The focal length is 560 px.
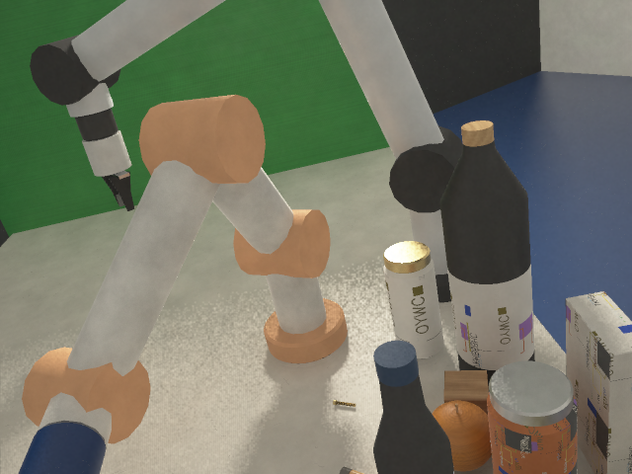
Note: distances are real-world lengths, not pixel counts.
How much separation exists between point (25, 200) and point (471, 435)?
1334 millimetres

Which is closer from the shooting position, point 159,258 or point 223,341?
point 159,258

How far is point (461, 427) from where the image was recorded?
54.7 centimetres

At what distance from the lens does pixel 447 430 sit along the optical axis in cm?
55.0

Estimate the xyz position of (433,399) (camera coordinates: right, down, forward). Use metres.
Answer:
(0.139, 0.192, 0.669)

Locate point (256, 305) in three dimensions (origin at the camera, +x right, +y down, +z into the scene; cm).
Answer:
(-9.9, 11.4, 93.6)

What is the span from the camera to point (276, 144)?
1.476 metres

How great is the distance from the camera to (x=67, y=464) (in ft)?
1.667

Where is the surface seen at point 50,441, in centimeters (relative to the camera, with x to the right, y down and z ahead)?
(-24.6, 19.0, 52.4)

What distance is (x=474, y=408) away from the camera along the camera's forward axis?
0.565 meters

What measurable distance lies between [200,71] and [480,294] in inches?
40.17

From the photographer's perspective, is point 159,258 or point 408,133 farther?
point 408,133

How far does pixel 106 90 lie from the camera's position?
923 millimetres

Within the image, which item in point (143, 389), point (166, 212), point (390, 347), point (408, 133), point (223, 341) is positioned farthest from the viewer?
point (223, 341)

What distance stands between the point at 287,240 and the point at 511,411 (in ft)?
1.102

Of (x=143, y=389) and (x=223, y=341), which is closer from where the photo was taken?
(x=143, y=389)

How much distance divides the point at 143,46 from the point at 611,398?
0.744 metres

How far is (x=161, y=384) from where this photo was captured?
31.51 inches

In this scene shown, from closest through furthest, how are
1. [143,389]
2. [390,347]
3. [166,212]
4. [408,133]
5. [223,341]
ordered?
[390,347]
[166,212]
[143,389]
[408,133]
[223,341]

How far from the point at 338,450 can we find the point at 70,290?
730 mm

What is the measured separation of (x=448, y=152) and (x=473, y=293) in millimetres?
235

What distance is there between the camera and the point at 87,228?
142.9 centimetres

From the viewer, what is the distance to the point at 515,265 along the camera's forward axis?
0.576m
